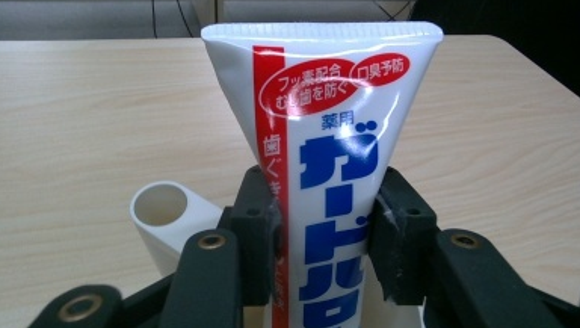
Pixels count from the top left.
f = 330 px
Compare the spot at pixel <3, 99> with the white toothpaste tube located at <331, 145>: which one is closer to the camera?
The white toothpaste tube located at <331, 145> is closest.
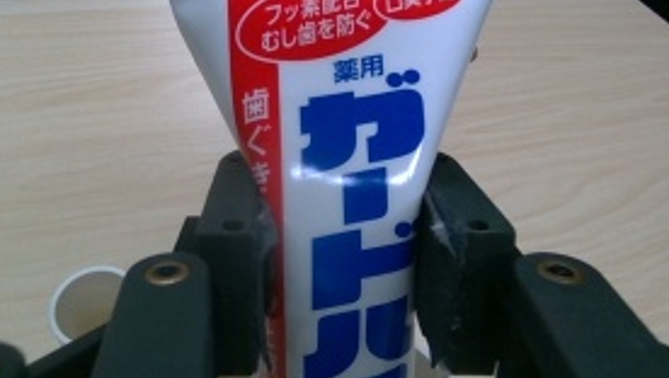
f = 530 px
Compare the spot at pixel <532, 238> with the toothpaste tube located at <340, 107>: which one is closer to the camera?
The toothpaste tube located at <340, 107> is closest.
